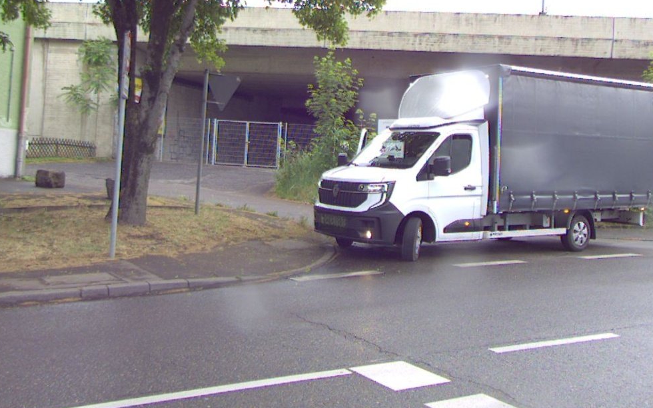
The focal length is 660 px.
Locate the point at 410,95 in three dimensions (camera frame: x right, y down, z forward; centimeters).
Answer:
(156, -197, 1252)

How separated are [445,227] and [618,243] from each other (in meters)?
4.45

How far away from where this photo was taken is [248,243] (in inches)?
431

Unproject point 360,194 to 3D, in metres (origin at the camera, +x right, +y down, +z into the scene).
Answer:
(0.52, -0.15, 10.71)

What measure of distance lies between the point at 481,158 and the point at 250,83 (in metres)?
30.0

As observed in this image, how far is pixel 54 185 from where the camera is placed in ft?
49.9

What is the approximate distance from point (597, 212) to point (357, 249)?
20.0 ft

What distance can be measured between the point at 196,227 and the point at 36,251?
113 inches

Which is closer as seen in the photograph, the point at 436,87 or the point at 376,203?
the point at 376,203

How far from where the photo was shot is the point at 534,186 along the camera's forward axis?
12266 mm

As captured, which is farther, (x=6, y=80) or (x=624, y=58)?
(x=624, y=58)

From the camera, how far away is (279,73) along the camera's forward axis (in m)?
34.8

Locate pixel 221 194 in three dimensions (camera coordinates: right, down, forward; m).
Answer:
(-3.00, -0.25, 18.50)

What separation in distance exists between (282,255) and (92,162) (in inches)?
715

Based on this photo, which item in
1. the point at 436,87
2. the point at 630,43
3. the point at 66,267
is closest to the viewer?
the point at 66,267

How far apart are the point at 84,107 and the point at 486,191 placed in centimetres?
2456

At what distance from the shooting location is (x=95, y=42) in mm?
29869

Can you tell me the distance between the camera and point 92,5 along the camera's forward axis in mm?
14485

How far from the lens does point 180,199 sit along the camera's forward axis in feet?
48.5

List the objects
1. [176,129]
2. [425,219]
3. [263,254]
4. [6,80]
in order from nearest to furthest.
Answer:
[263,254] < [425,219] < [6,80] < [176,129]

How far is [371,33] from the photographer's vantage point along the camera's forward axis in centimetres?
3000

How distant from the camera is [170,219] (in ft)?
37.7

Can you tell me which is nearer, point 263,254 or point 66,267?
point 66,267
